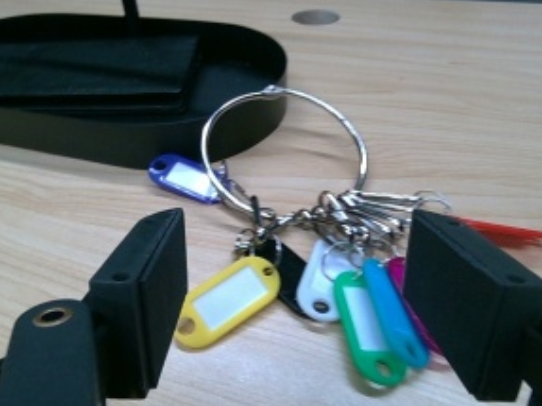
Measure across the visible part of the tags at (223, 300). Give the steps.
True span ~ 2.3 cm
Edge pixels: (208, 278), (240, 324)
Span in pixels = sqrt((240 - 208)**2 + (324 - 278)**2) = 56 px
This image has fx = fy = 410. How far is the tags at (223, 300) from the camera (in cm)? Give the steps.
Distance from the camera = focal length * true span / span in pixels = 410 * 2.3 / 56 = 16.8 cm
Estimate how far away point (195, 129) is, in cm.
22.3
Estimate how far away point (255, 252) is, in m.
0.176
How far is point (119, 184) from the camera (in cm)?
23.2
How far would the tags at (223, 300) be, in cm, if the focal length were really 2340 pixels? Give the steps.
Distance from the camera = focal length * true span / span in pixels = 2340 * 2.3 / 56 = 96.1 cm
